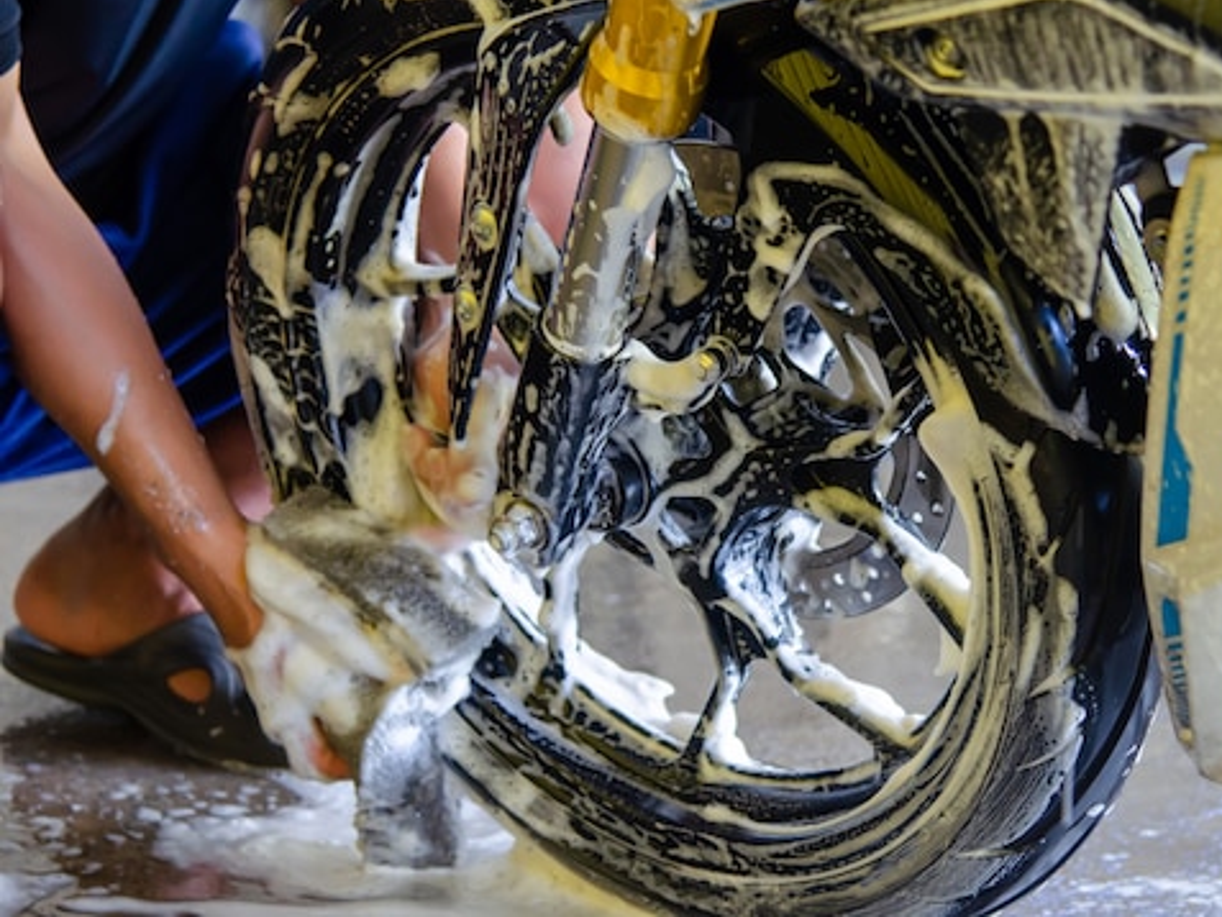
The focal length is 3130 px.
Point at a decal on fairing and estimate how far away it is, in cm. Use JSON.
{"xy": [1172, 418], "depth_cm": 151.2}
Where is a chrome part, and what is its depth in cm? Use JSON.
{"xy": [605, 247], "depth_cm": 171.6}
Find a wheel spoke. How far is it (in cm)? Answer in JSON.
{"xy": [903, 554], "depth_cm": 181.7}
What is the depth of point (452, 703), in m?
2.020
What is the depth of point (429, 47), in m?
1.850
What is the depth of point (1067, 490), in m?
1.630
